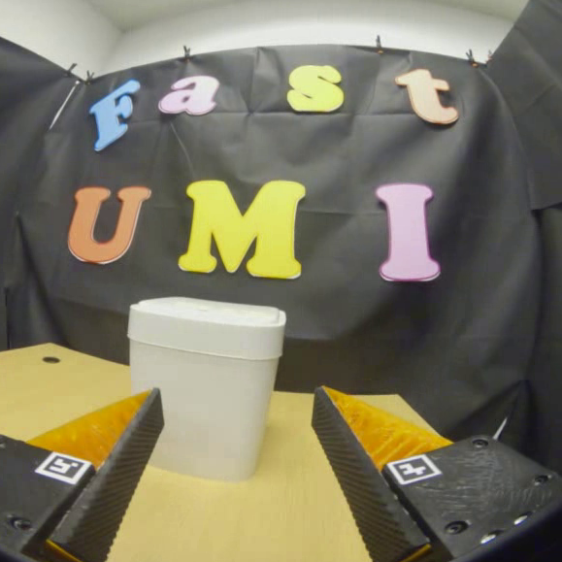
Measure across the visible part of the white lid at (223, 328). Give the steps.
True size ≈ 18.8 cm
Opposite edges: (129, 318), (283, 335)
Size in pixels = √((283 - 129)² + (335 - 318)²) = 155 px
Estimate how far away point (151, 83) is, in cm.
105.4
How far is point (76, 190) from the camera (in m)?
1.024
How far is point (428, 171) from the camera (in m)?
0.742
